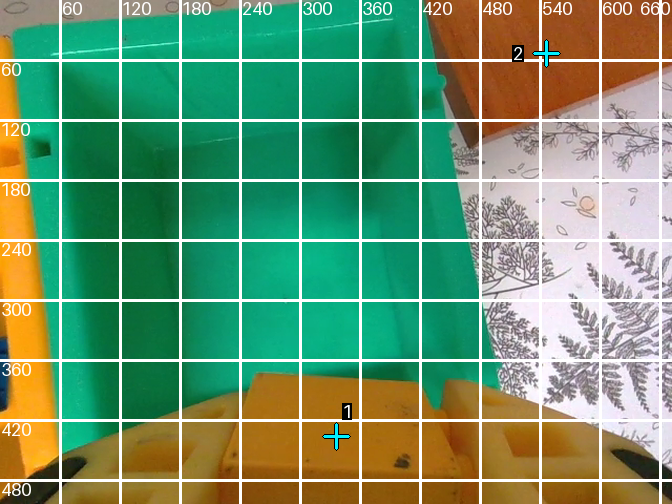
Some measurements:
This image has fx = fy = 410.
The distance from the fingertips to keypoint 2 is 19 centimeters.
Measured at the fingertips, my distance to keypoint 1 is 3 centimeters.
